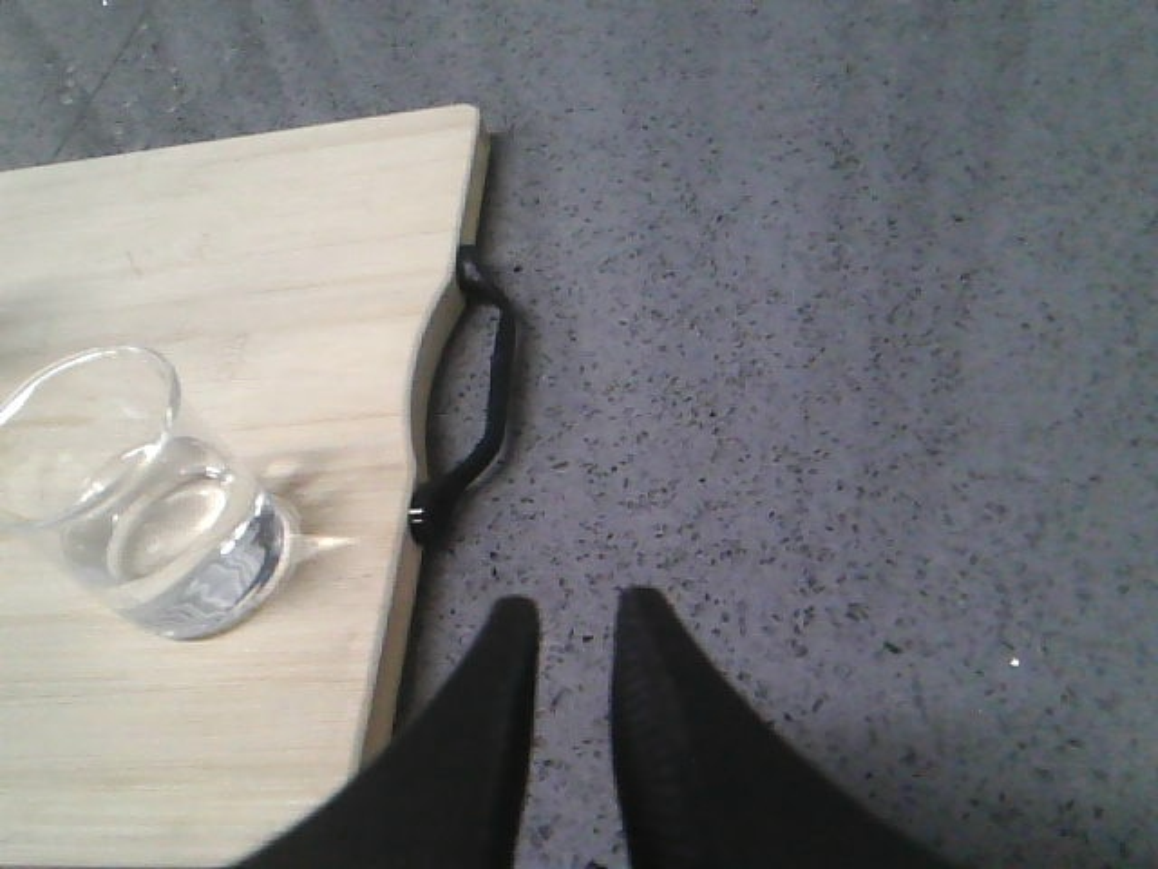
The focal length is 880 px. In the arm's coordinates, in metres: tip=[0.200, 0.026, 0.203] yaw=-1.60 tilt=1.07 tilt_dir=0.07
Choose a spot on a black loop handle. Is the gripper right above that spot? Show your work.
Black loop handle: at (436, 496)
Spot straight below the gripper: (672, 848)
Error right in the picture: about -0.055 m
Error up in the picture: about 0.087 m
Picture right, in the arm's axes = (cos(yaw), sin(yaw)) = (cos(-1.60), sin(-1.60)) = (-0.029, -1.000)
Picture up, in the arm's axes = (-sin(yaw), cos(yaw)) = (1.000, -0.029)
Move = error right * picture right + error up * picture up = -0.055 * (-0.029, -1.000) + 0.087 * (1.000, -0.029) = (0.089, 0.052) m
Goal = tip + move = (0.200, 0.026) + (0.089, 0.052) = (0.289, 0.078) m
Length of the move = sqrt(0.089^2 + 0.052^2) = 0.103 m
Lined up (within 0.02 m)? 0.103 >= 0.02, so no
